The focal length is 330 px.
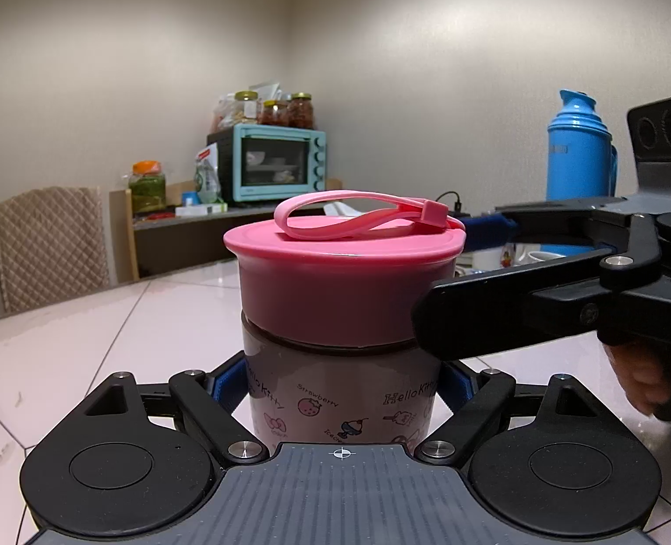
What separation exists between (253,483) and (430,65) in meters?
1.265

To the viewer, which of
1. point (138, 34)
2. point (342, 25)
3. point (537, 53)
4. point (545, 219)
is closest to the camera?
point (545, 219)

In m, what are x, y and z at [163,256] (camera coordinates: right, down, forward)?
(-0.653, -0.062, 1.119)

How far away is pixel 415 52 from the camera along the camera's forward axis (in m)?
0.992

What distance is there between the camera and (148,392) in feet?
0.276

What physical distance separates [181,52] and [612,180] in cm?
151.5

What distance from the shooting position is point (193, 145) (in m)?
1.210

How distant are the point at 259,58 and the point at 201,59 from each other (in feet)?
0.997

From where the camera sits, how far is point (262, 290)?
89mm

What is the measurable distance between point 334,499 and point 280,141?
1.302 metres

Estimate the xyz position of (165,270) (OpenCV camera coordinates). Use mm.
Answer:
(-654, -7, 1140)

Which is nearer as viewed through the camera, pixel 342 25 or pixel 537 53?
pixel 537 53

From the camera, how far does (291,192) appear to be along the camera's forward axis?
4.276 feet

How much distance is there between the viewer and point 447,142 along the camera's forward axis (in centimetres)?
101.2

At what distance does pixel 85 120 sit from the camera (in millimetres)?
848

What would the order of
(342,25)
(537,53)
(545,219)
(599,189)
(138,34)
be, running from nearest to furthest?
1. (545,219)
2. (599,189)
3. (537,53)
4. (138,34)
5. (342,25)

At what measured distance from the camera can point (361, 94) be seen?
46.93 inches

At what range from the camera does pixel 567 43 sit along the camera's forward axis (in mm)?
634

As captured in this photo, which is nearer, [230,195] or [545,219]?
[545,219]

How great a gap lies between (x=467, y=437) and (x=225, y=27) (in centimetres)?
168.1

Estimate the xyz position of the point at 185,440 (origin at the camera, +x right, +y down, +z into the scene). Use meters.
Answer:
(-0.033, 0.037, 0.060)

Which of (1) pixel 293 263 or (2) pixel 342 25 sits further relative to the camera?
(2) pixel 342 25

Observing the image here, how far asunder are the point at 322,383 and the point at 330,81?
1.478 meters
